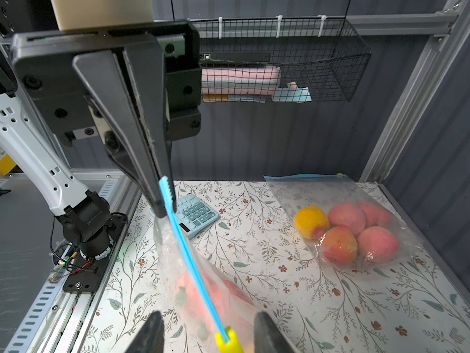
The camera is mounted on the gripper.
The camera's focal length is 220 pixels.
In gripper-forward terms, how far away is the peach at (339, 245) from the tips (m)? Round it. Approximately 0.30 m.
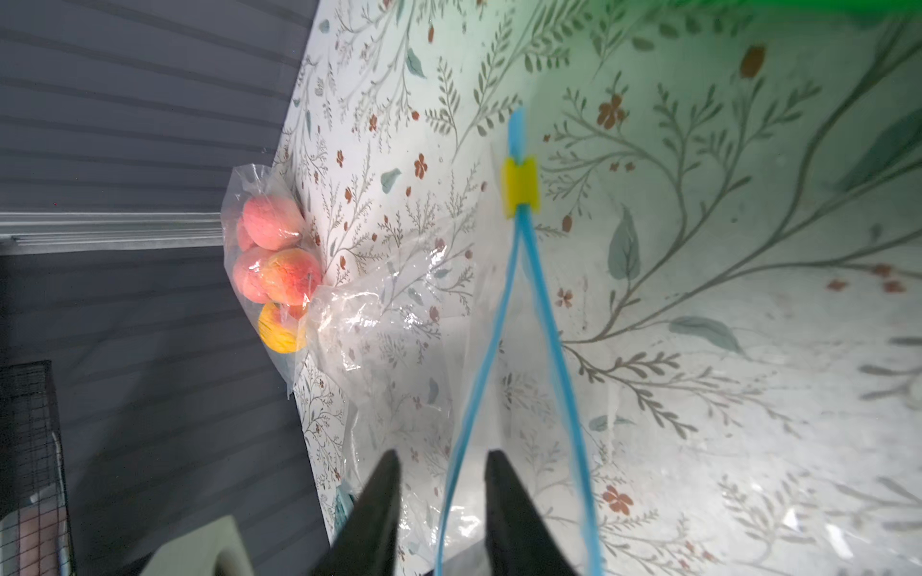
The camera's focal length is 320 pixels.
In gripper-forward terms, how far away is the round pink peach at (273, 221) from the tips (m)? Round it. Approximately 0.32 m.
